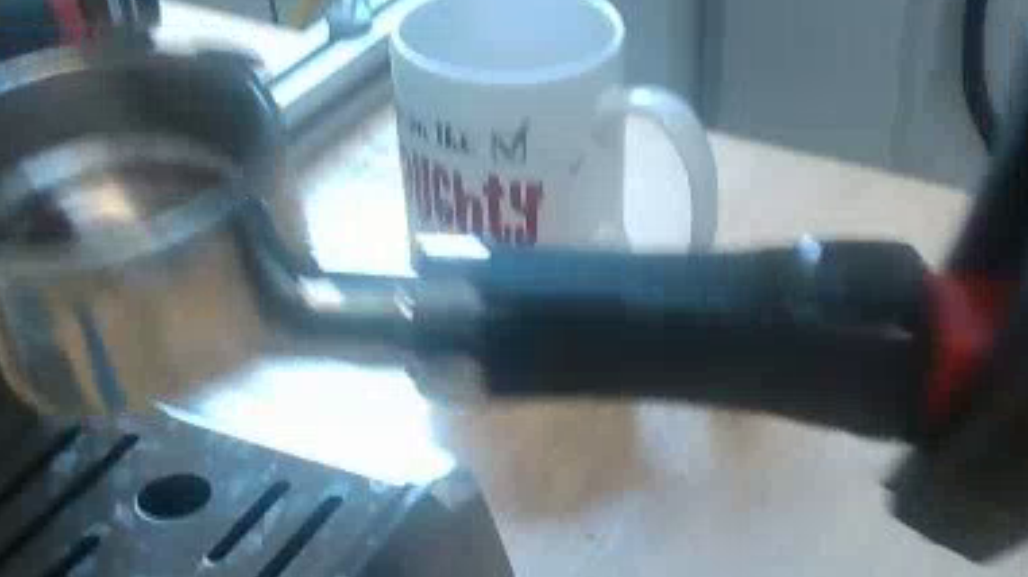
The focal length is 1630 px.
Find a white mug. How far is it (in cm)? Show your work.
Pixel: (516, 101)
Edges: (396, 109), (691, 113)
Size in pixels = √((691 − 396)² + (113 − 109)²) = 295 px
Physical size ≈ 10.1 cm
Distance from the camera = focal length × physical size / size in pixels = 1630 × 10.1 / 295 = 55.8 cm
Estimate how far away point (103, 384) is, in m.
0.251
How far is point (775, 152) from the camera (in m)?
0.687
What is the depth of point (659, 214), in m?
0.651
